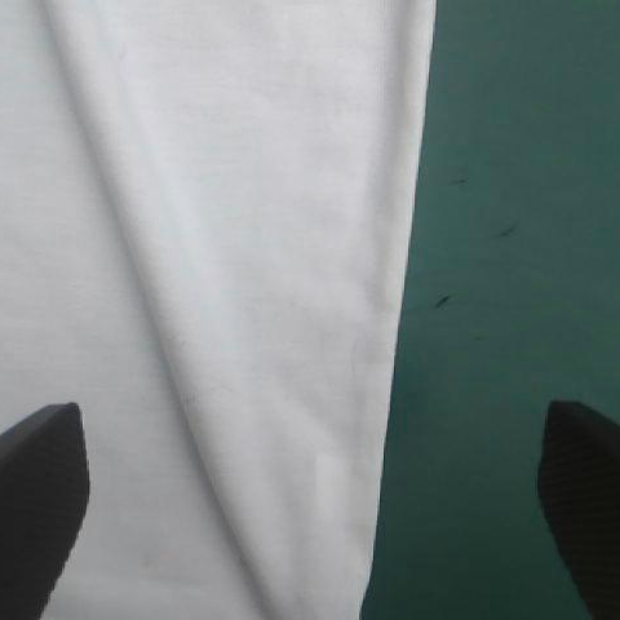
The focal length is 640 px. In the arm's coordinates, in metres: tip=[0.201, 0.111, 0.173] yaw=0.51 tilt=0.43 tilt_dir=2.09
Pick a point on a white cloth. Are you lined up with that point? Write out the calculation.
White cloth: at (153, 203)
Spot straight below the gripper: (304, 394)
Gap right in the image ≈ -0.054 m
Gap up in the image ≈ 0.063 m
Image right, in the arm's axes = (cos(yaw), sin(yaw)) = (cos(0.51), sin(0.51)) = (0.873, 0.488)
Image up, in the arm's axes = (-sin(yaw), cos(yaw)) = (-0.488, 0.873)
Move = gap right · image right + gap up · image up = -0.054 · (0.873, 0.488) + 0.063 · (-0.488, 0.873) = (-0.078, 0.029) m
Goal = tip + move = (0.201, 0.111) + (-0.078, 0.029) = (0.123, 0.140) m
Length of the move = √((-0.078)² + 0.029²) = 0.083 m
Lined up (within 0.02 m)? 0.083 ≥ 0.02, so no
